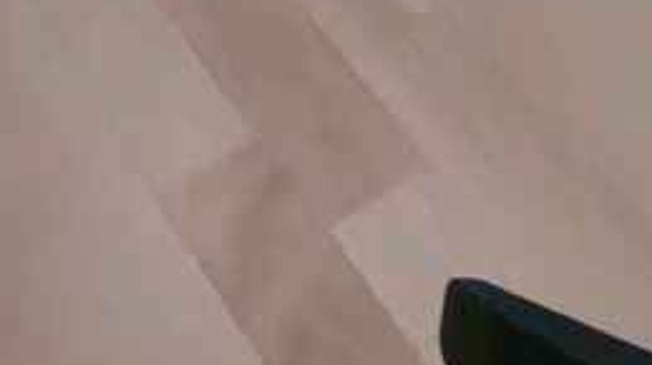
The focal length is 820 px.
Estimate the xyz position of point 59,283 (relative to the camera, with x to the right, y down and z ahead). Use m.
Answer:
(-0.103, 0.039, 0.303)

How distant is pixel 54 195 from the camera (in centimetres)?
31.6

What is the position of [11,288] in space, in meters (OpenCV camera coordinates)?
(-0.122, 0.041, 0.302)

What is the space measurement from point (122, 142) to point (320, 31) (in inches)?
3.72

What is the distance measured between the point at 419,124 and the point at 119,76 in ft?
0.404

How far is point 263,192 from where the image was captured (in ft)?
1.050

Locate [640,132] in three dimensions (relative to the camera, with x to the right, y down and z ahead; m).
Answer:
(0.112, -0.019, 0.334)

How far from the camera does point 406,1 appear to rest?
353 millimetres

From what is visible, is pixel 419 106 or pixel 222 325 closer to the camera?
pixel 222 325

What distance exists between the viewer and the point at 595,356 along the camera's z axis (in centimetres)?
8.9

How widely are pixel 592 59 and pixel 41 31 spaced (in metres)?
0.225

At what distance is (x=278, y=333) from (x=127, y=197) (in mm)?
80

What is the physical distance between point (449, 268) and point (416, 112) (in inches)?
2.49

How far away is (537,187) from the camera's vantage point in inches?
12.77

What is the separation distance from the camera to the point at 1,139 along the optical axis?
32.5 centimetres

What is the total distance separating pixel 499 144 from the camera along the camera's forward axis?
13.02 inches

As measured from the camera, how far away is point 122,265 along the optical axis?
307mm

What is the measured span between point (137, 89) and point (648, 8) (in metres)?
0.203

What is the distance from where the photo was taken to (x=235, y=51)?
34.3cm
